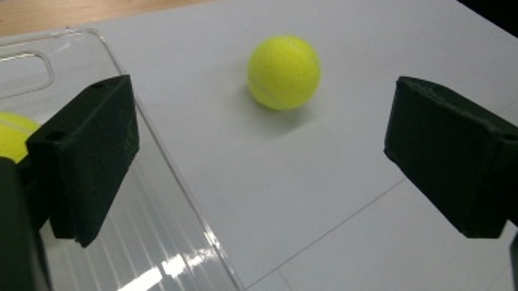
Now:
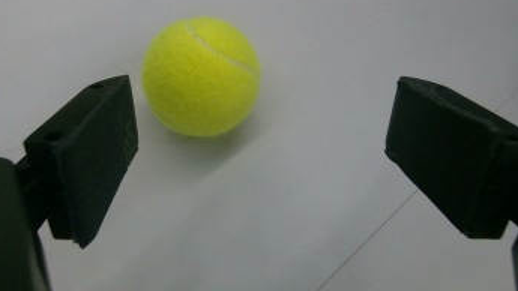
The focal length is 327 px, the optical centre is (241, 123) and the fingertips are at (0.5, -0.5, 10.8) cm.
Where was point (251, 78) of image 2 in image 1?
[316, 70]
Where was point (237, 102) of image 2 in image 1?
[306, 85]
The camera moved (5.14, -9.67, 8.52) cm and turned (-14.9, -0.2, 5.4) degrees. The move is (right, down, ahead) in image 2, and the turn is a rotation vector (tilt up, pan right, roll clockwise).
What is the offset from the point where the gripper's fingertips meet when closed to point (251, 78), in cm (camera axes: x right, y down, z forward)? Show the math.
In image 1: (316, 70)
Lens distortion: small
Corrected for the turn = (316, 70) rotated by (14.9, 0.2, -5.4) degrees = (314, -31)
Shift in y = -31 - 78 = -109 px
Pixels from centre = -31 - 123 = -154 px
Depth = (focal length * move down - pixels from centre * move ahead) / shift = (327 * (-9.67) - (-154) * 8.52) / (-109) = (-3162.09 - (-1312.08)) / (-109) = -1850.01 / (-109) = 17.0 cm
Right of the camera = (x - centre x) * depth / focal length = (251 - 241) * 17.0 / 327 = 0.5 cm
Down from the camera = (y - centre y) * depth / focal length = (78 - 123) * 17.0 / 327 = -2.3 cm
From the fingertips = (right, down, depth) - fingertips = (0.5, -2.3, 17.0) - (0.5, -0.5, 10.8) = (0.0, -1.8, 6.2) cm
Between the fingers? no
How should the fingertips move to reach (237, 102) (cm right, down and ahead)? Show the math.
In image 1: (306, 85)
Lens distortion: small
Corrected for the turn = (306, 85) rotated by (14.9, 0.2, -5.4) degrees = (303, -13)
Shift in y = -13 - 102 = -115 px
Pixels from centre = -13 - 123 = -136 px
Depth = (focal length * move down - pixels from centre * move ahead) / shift = (327 * (-9.67) - (-136) * 8.52) / (-115) = (-3162.09 - (-1158.72)) / (-115) = -2003.37 / (-115) = 17.4 cm
Right of the camera = (x - centre x) * depth / focal length = (237 - 241) * 17.4 / 327 = -0.2 cm
Down from the camera = (y - centre y) * depth / focal length = (102 - 123) * 17.4 / 327 = -1.1 cm
From the fingertips = (right, down, depth) - fingertips = (-0.2, -1.1, 17.4) - (0.5, -0.5, 10.8) = (-0.7, -0.6, 6.6) cm
Between the fingers? no
